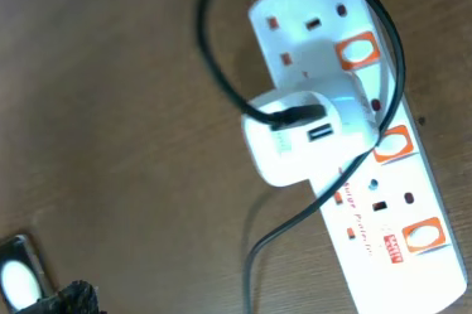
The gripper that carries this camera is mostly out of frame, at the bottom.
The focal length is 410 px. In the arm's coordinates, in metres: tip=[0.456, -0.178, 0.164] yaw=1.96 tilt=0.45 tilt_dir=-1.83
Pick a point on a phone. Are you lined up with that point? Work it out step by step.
Phone: at (25, 285)
Where the gripper would land: (392, 181)
Error right in the image ≈ -0.351 m
Error up in the image ≈ -0.140 m
Image right, in the arm's axes = (cos(yaw), sin(yaw)) = (cos(1.96), sin(1.96)) = (-0.379, 0.925)
Image up, in the arm's axes = (-sin(yaw), cos(yaw)) = (-0.925, -0.379)
Move = error right × image right + error up × image up = -0.351 × (-0.379, 0.925) + (-0.140) × (-0.925, -0.379) = (0.263, -0.272) m
New position = tip + move = (0.456, -0.178) + (0.263, -0.272) = (0.719, -0.450) m
Distance to move = √(0.263² + (-0.272)²) = 0.378 m
Lined up (within 0.02 m)? 0.378 ≥ 0.02, so no
